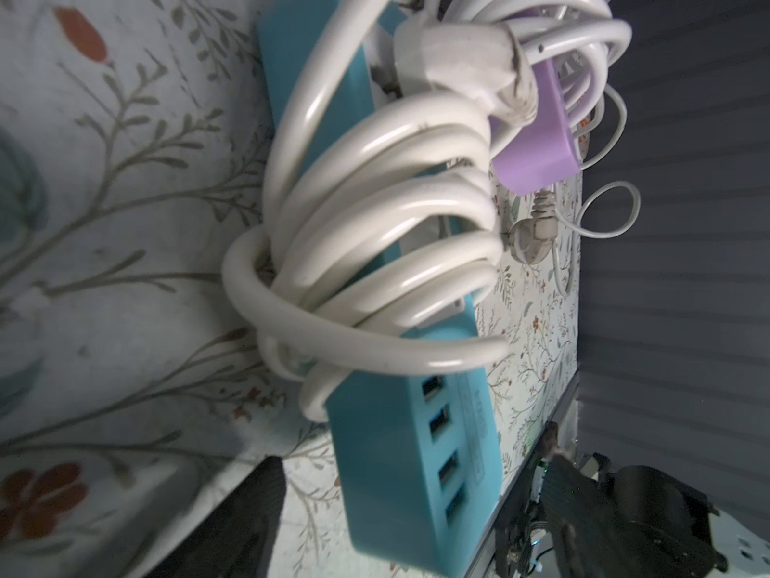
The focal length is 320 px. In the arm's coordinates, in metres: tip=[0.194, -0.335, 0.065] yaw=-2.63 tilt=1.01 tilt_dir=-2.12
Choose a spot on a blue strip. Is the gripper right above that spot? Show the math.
Blue strip: at (400, 475)
Going straight down, the gripper lands at: (413, 471)
Error right in the image ≈ -0.013 m
Error up in the image ≈ 0.007 m
Image right, in the arm's axes = (cos(yaw), sin(yaw)) = (cos(-2.63), sin(-2.63)) = (-0.872, -0.490)
Image up, in the arm's axes = (-sin(yaw), cos(yaw)) = (0.490, -0.872)
Move = error right × image right + error up × image up = -0.013 × (-0.872, -0.490) + 0.007 × (0.490, -0.872) = (0.015, 0.000) m
Target = tip + move = (0.194, -0.335) + (0.015, 0.000) = (0.209, -0.335) m
Distance to move = √(0.015² + 0.000²) = 0.015 m
Lined up (within 0.02 m)? 0.015 < 0.02, so yes
